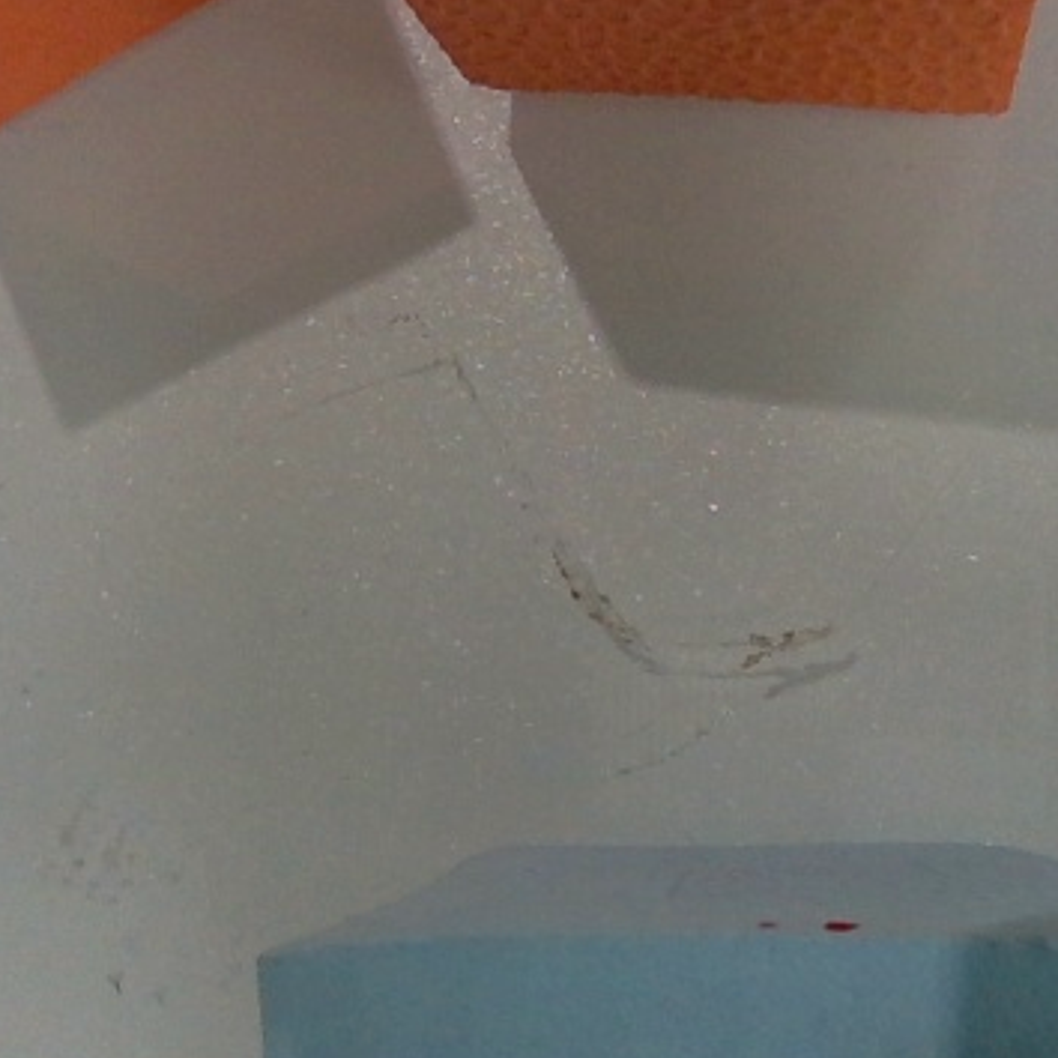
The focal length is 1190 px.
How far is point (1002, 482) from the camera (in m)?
0.128
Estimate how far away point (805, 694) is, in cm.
13.3
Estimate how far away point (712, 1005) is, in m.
0.061
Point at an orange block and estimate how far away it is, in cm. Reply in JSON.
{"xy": [895, 28], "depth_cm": 11.0}
